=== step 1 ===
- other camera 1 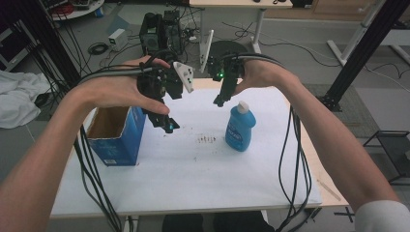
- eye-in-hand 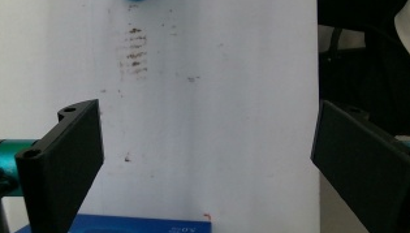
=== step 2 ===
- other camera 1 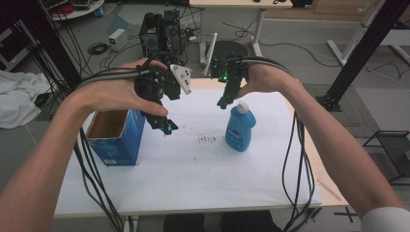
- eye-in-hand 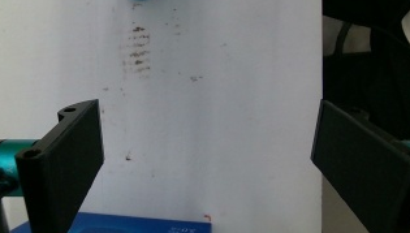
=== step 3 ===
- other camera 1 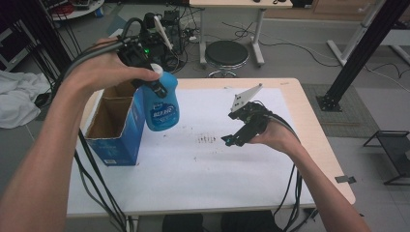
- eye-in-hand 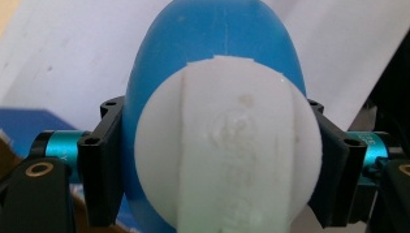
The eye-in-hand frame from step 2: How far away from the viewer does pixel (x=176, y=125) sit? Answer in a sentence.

It's 38.3 cm away.

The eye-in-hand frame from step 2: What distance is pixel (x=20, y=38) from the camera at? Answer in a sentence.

Its depth is about 39.9 cm.

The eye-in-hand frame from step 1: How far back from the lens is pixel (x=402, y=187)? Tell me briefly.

Close to 7.2 cm.

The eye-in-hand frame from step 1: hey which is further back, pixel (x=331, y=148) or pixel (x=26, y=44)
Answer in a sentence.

Pixel (x=26, y=44) is further.

